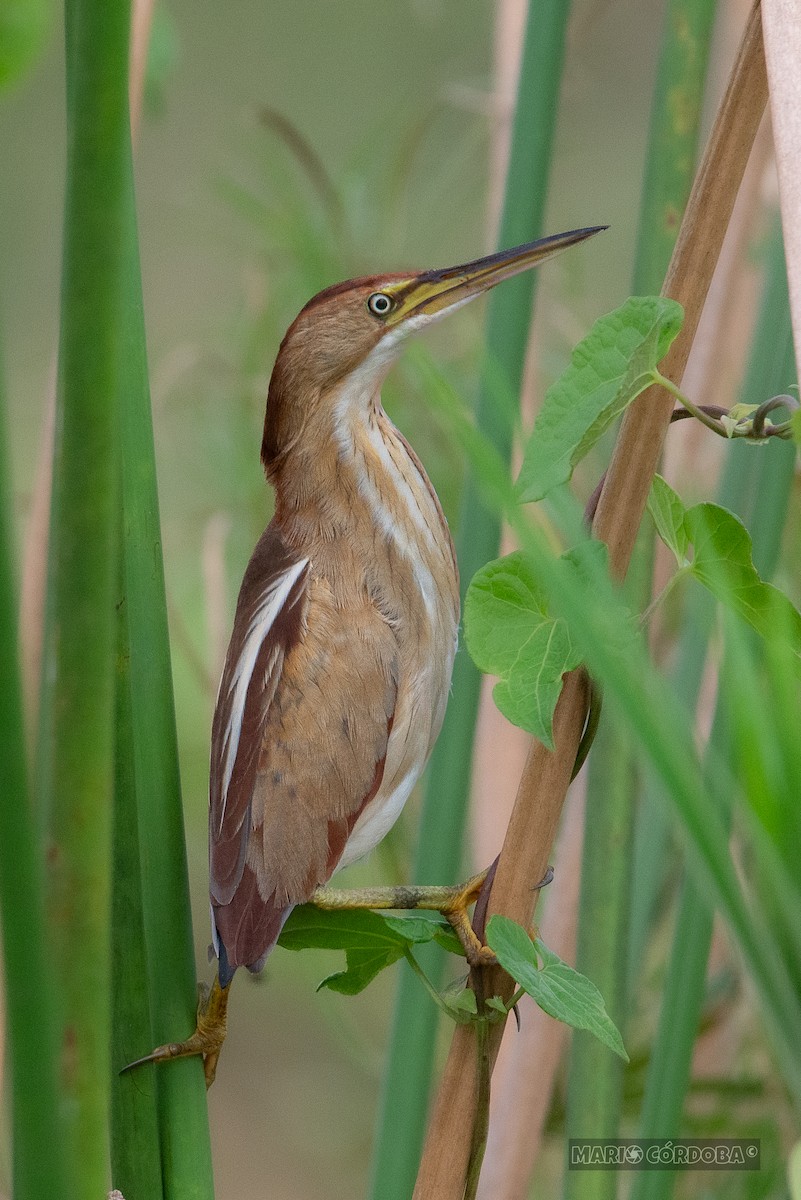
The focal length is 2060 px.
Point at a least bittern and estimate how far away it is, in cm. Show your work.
Position in the image: (332, 630)
Edge pixels: (212, 1074), (398, 276)
Apparent size = √((398 - 212)² + (1074 - 276)²) = 819 px
Real size ≈ 22.0 cm
Depth = focal length × real size / apparent size = 2060 × 22.0 / 819 = 55.3 cm
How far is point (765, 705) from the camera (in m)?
0.315
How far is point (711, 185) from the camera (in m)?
0.414
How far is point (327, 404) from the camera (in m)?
0.603
